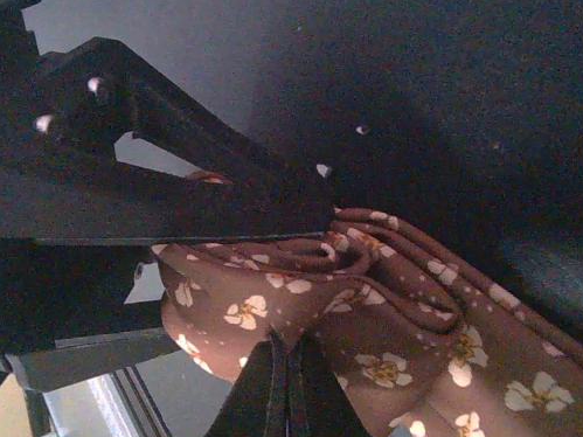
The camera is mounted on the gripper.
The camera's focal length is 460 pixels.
**Question:** Work out how far pixel <351, 277> is from the camera's viewpoint.
**Answer:** 9.5 cm

**Question:** how far away is pixel <227, 56> from pixel <346, 48>
**Answer:** 5.0 cm

**Question:** Which is nearer in depth, pixel <102, 9> or pixel <247, 249>?
**Answer:** pixel <247, 249>

**Question:** What's the camera depth reading for pixel <227, 56>?
**Answer:** 14.4 cm

**Question:** How far off is pixel <144, 396> from whoever took this picture?
**Answer:** 29.7 cm

**Question:** So how far away from us is pixel <351, 379> in this picture?
**Answer:** 9.6 cm

**Question:** What is the true 3D distance from pixel <351, 277> to pixel <247, 249>?
**Answer:** 2.4 cm

